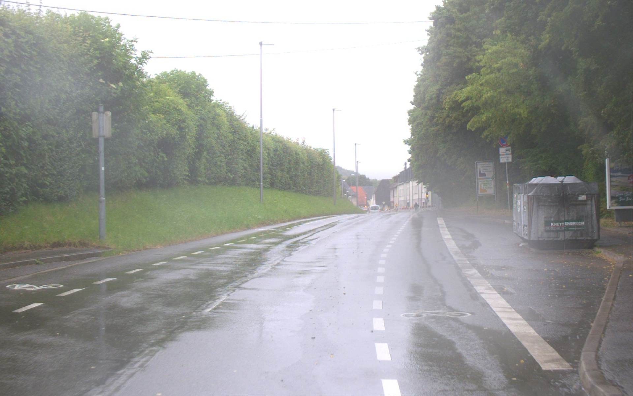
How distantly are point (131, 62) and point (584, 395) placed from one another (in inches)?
918

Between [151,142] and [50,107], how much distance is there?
32.8 feet

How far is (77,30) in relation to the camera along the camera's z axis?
1075 inches

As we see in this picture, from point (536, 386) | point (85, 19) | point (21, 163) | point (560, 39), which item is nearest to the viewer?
point (536, 386)

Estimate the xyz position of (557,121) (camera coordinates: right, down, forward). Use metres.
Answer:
(8.38, -2.48, 39.01)

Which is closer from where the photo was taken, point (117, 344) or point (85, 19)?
point (117, 344)

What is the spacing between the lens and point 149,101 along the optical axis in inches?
1236

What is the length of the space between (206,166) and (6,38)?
21918mm

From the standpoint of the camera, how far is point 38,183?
25.4 meters

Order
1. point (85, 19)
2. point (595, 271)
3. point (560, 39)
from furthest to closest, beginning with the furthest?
point (85, 19) > point (560, 39) > point (595, 271)

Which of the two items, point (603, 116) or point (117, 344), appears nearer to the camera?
point (117, 344)

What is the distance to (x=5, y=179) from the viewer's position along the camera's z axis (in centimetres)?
2311

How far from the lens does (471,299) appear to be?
14844mm

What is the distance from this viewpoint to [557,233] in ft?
79.1

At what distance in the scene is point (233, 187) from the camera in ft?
161

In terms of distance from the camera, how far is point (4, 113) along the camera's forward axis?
2285 cm

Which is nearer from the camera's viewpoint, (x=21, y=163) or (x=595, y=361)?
(x=595, y=361)

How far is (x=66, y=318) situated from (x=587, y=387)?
2020 centimetres

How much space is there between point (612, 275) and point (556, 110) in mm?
20905

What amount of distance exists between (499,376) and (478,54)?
42610mm

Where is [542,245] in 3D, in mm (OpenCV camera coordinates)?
(4911, 1087, 24326)

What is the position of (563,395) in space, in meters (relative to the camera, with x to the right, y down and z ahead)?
(1.81, 1.45, 8.22)

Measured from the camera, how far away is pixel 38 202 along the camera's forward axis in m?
25.7
